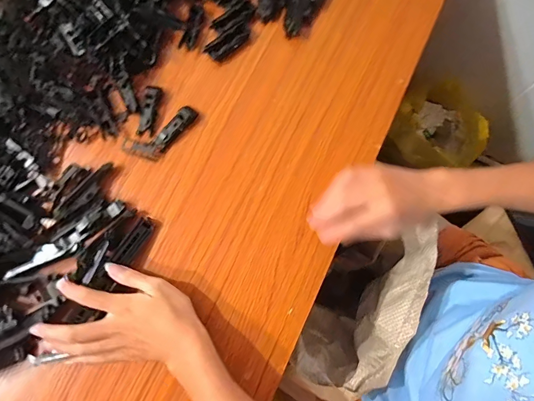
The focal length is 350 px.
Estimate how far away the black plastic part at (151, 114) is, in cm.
42.5
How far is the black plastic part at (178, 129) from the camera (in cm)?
42.6
